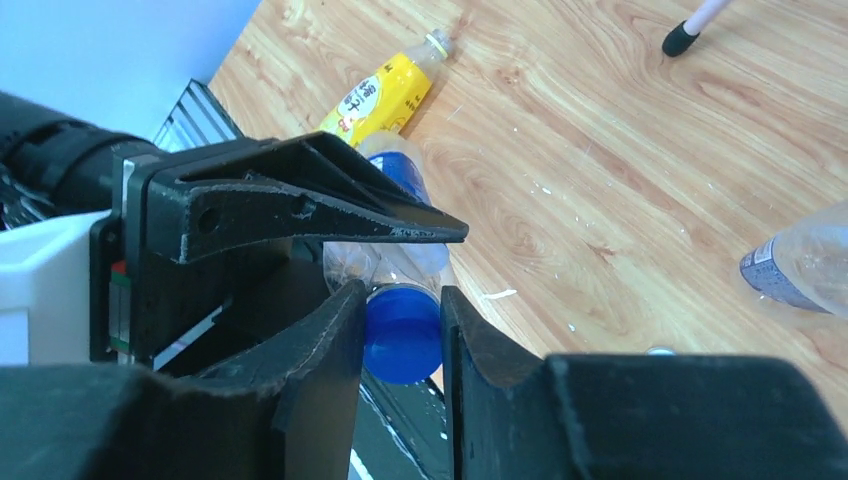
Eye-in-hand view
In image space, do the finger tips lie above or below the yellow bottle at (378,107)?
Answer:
The finger tips appear below the yellow bottle at (378,107) in the image.
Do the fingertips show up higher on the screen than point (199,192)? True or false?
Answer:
False.
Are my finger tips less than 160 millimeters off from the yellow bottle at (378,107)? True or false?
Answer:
false
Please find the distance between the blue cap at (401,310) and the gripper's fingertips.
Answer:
It measures 15 millimeters.
